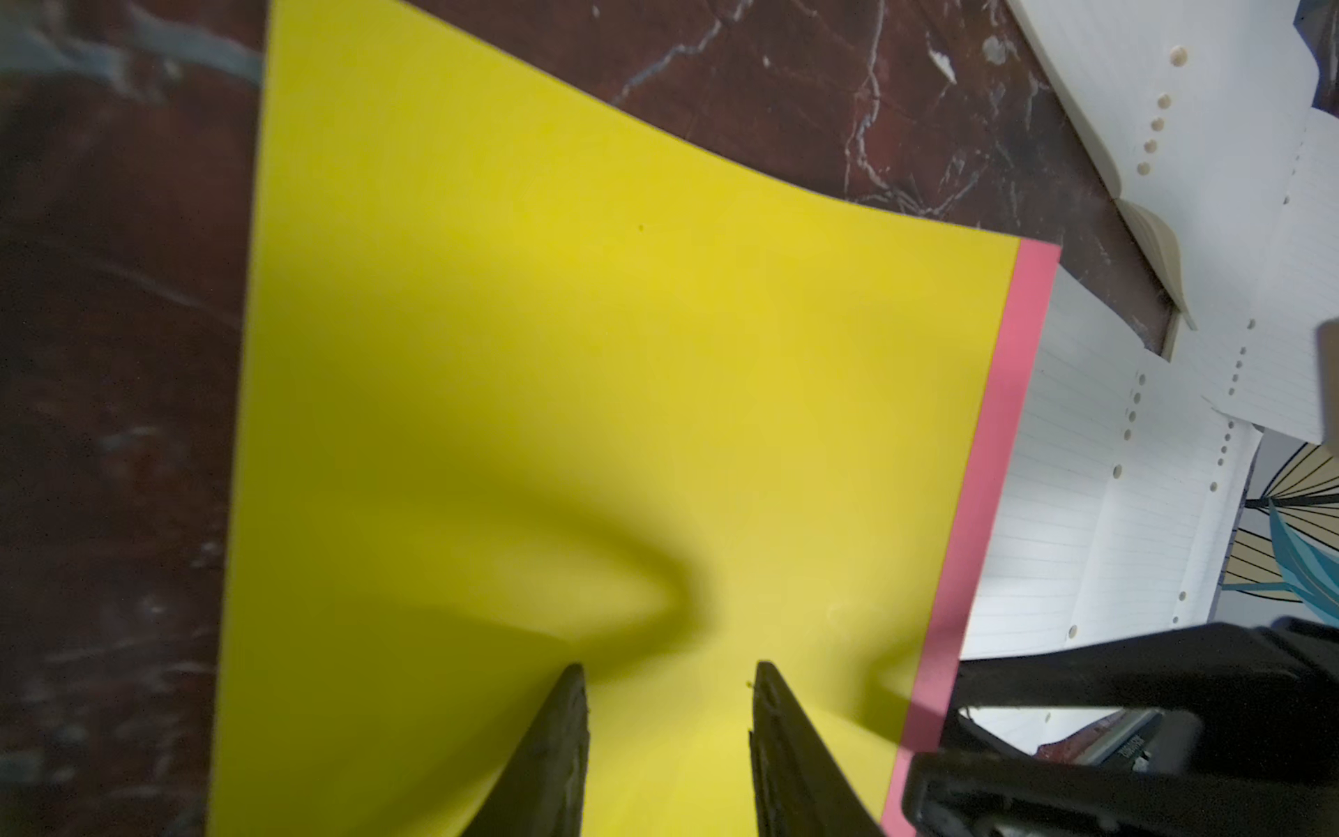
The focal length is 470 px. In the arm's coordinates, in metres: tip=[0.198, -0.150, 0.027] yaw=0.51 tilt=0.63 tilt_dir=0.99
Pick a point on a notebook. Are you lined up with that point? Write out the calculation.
Notebook: pixel (634, 390)
Spot straight below the gripper: (641, 650)
Error right in the picture ≈ -0.001 m
Error up in the picture ≈ 0.054 m
Picture right, in the arm's axes = (cos(yaw), sin(yaw)) = (cos(0.51), sin(0.51)) = (0.873, 0.488)
Picture up, in the arm's axes = (-sin(yaw), cos(yaw)) = (-0.488, 0.873)
Move = error right × picture right + error up × picture up = -0.001 × (0.873, 0.488) + 0.054 × (-0.488, 0.873) = (-0.027, 0.047) m
Goal = tip + move = (0.198, -0.150) + (-0.027, 0.047) = (0.171, -0.103) m
Length of the move = √((-0.027)² + 0.047²) = 0.054 m
Lined up (within 0.02 m)? 0.054 ≥ 0.02, so no
